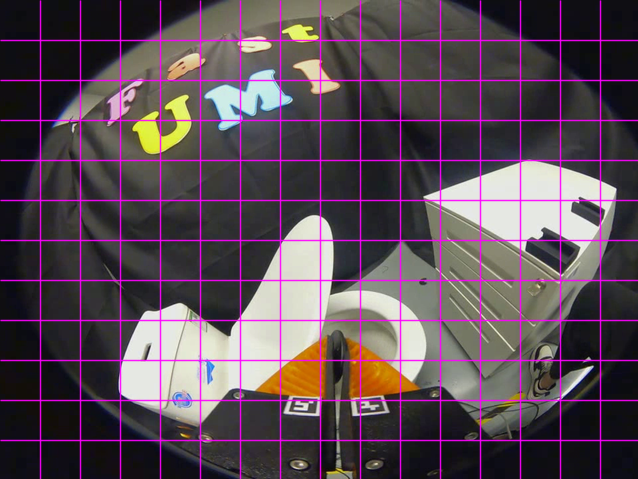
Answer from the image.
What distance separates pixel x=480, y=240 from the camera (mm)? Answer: Roughly 324 mm from the viewpoint.
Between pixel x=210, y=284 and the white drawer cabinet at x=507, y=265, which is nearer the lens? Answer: The white drawer cabinet at x=507, y=265, I think.
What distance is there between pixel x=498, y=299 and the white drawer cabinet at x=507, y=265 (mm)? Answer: The distance is about 109 mm.
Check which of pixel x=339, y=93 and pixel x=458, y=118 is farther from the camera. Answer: The more distant is pixel x=339, y=93.
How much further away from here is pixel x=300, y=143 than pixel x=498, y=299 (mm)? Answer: About 624 mm further away.
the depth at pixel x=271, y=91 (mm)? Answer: About 805 mm.
